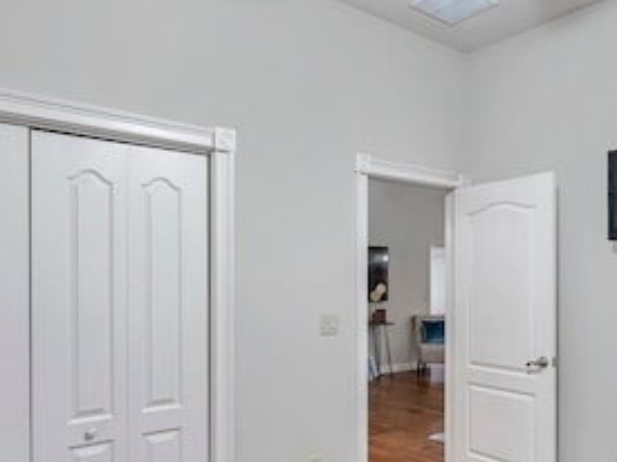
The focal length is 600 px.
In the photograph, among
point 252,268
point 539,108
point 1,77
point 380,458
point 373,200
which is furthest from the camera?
point 373,200

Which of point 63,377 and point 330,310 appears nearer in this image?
point 63,377

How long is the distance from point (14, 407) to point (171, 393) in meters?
0.64

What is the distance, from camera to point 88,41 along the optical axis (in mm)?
2834

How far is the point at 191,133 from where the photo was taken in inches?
119

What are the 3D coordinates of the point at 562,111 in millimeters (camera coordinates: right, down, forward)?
(1584, -736, 3592)

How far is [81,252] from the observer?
2.75m

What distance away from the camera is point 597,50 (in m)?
3.41

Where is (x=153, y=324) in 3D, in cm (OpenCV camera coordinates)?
(-69, 45, 289)

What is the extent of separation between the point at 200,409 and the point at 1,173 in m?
1.35

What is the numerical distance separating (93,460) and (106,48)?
181cm

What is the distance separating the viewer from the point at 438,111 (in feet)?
13.3

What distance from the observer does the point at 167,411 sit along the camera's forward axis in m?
2.89

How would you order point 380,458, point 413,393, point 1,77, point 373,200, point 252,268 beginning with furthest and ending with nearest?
1. point 373,200
2. point 413,393
3. point 380,458
4. point 252,268
5. point 1,77

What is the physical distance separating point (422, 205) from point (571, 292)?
20.6 ft

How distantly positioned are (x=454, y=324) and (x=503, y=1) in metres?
2.06

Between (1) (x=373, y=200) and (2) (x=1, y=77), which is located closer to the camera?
(2) (x=1, y=77)

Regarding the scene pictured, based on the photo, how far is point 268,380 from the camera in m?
3.18

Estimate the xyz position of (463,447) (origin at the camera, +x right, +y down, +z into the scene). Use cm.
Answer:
(107, 149, 389)

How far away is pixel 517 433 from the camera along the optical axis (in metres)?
3.51

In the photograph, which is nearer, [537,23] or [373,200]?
[537,23]

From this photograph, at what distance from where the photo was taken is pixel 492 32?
12.9 feet

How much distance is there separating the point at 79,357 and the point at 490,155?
2816 mm
